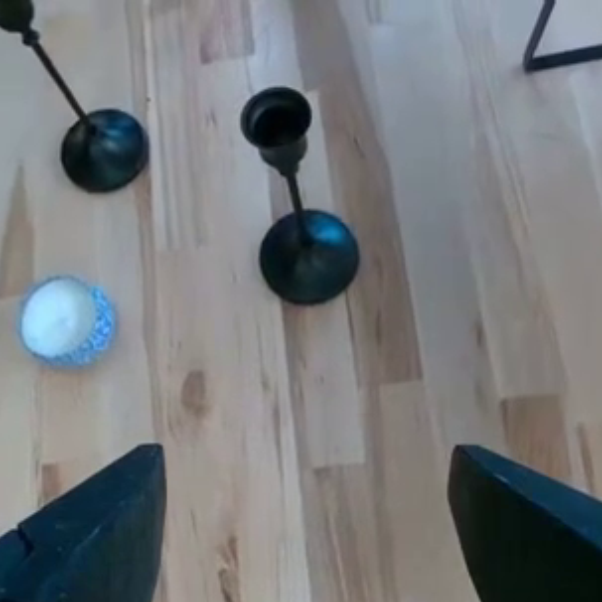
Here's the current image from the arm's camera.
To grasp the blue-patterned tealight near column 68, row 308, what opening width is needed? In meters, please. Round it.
0.06 m

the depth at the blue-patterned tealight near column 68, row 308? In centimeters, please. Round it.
44 cm

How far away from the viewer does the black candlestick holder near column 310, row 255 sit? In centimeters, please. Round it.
43 cm

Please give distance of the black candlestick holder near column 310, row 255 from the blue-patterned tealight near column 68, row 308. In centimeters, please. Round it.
17 cm

